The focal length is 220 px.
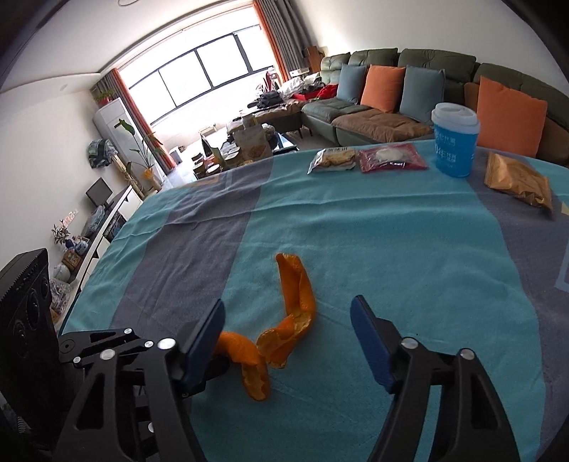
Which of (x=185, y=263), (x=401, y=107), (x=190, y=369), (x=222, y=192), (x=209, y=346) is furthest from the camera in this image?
(x=401, y=107)

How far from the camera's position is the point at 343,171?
9.64 inches

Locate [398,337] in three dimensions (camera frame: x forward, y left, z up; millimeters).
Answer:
(75, -45, -37)

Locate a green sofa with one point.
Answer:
(409, 60)

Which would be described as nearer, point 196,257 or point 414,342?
point 414,342

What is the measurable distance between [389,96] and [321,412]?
5.760ft

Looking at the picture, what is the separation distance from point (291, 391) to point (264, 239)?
5.38 inches

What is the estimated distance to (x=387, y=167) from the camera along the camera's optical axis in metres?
0.22

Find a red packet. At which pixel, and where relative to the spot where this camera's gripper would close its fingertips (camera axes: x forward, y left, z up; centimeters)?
(391, 158), offset (9.7, -12.6, 14.2)

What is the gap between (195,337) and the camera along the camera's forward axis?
0.08 meters

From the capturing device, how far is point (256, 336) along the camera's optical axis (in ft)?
0.47

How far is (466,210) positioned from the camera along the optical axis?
14.8 centimetres

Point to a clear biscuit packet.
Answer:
[333,160]

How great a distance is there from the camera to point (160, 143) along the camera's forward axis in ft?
9.71

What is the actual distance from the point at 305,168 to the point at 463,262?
8.58 inches

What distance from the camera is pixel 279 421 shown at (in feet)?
0.32

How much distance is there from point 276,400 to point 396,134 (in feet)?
3.99

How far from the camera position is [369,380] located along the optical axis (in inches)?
3.93

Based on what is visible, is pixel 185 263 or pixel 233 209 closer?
pixel 185 263

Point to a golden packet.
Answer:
[519,181]

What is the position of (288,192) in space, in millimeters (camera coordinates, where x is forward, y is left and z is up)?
(248, -2, 62)
